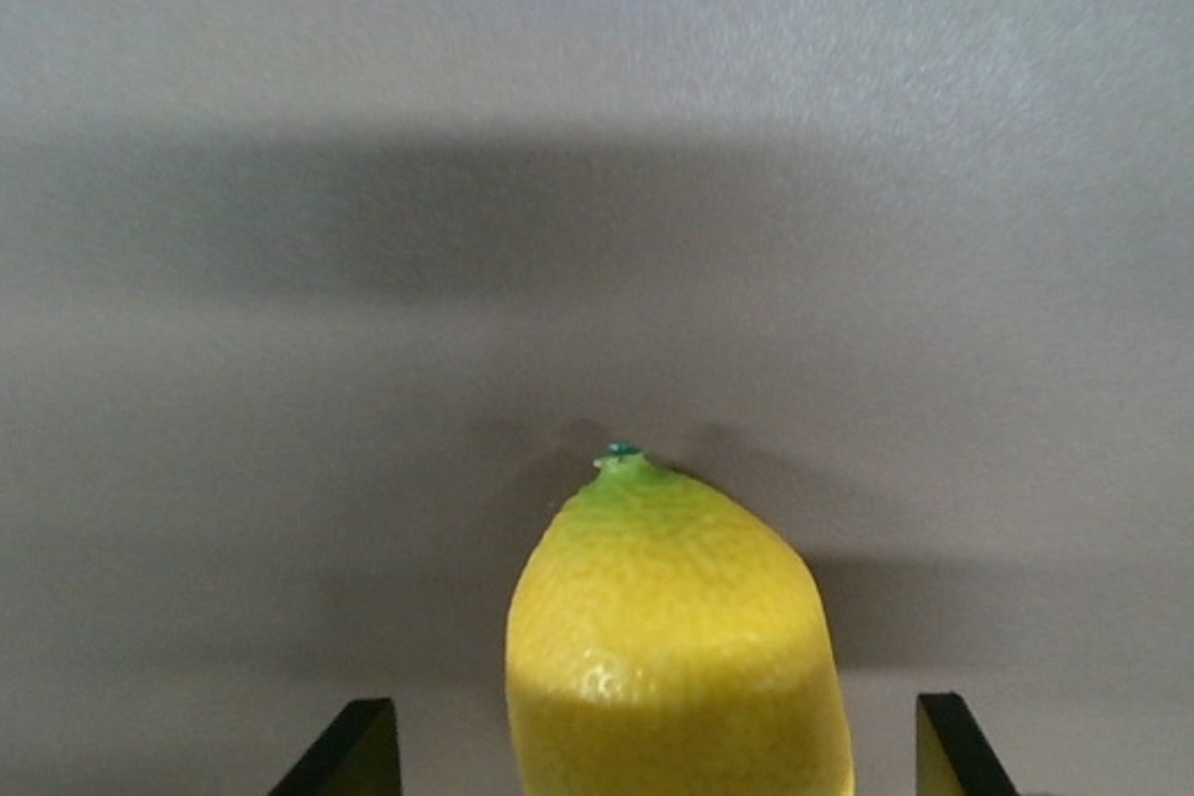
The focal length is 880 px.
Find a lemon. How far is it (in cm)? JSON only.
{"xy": [678, 726], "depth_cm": 13.6}
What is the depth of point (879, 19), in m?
0.157
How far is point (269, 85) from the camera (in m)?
0.160
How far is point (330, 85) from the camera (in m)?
0.160
